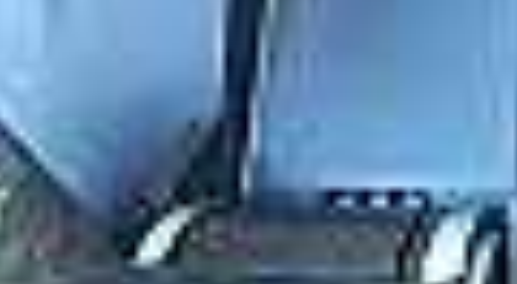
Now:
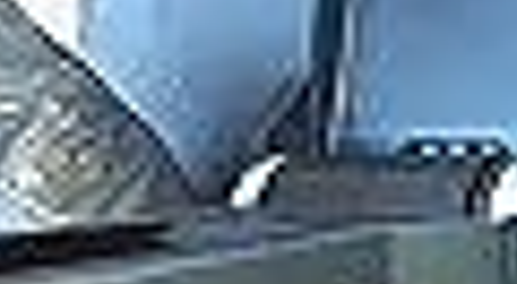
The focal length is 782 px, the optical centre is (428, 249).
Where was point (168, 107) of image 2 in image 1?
[63, 149]
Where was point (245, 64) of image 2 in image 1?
[147, 104]
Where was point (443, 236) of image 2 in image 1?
out of view
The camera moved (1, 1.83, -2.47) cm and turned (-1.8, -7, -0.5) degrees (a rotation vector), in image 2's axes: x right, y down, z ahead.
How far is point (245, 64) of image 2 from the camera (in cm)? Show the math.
Match in image 1: (147, 104)
Lens distortion: small
Without the rotation = (147, 104) rotated by (1.8, 7, 0.5) degrees = (251, 82)
Disparity in y = 82 − 64 = 18 px
Pixels from centre = 82 − 249 = -167 px
Depth = (focal length × move down − pixels from centre × move ahead) / disparity = (782 × 1.83 − (-167) × (-2.47)) / 18 = (1431.06 − 412.49) / 18 = 1018.57 / 18 = 56.6 cm
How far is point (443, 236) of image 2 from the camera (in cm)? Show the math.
Match in image 1: out of view, so can't triangulate
Estimated depth ≈ 32.6 cm
